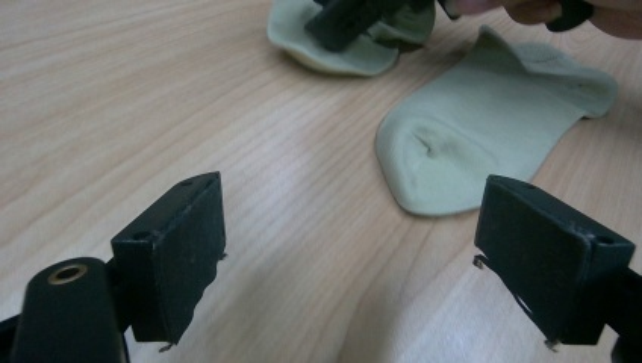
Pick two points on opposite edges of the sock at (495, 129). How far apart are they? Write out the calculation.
Actual span ≈ 8.0 cm
Opposite edges: (444, 74), (534, 172)
Apparent span = √((534 − 444)² + (172 − 74)²) = 133 px
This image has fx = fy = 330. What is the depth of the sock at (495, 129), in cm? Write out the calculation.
Distance = focal length × actual span / apparent span = 330 × 8.0 / 133 = 19.8 cm
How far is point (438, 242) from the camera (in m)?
0.137
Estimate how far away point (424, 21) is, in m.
0.203
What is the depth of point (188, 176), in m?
0.138
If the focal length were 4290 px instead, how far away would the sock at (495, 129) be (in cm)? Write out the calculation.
Distance = focal length × actual span / apparent span = 4290 × 8.0 / 133 = 258.0 cm
